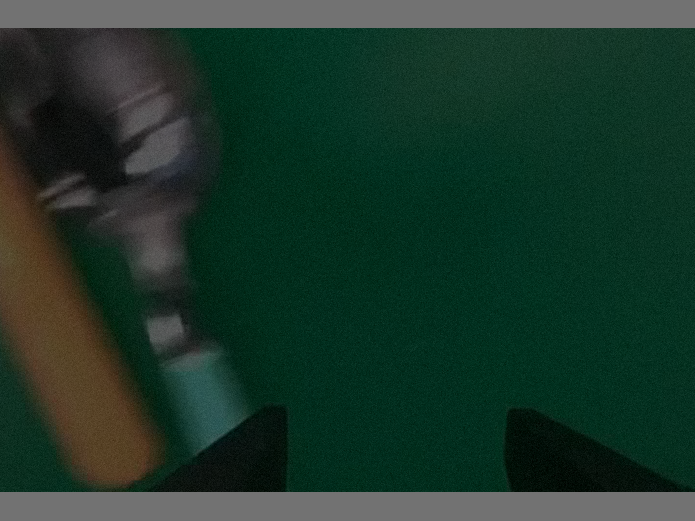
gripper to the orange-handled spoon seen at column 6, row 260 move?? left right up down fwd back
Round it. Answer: 8 cm left, 2 cm up and 3 cm forward from the fingertips.
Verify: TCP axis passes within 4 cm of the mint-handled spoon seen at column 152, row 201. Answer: no
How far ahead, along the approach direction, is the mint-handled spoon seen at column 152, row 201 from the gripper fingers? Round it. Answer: Estimated 4 cm.
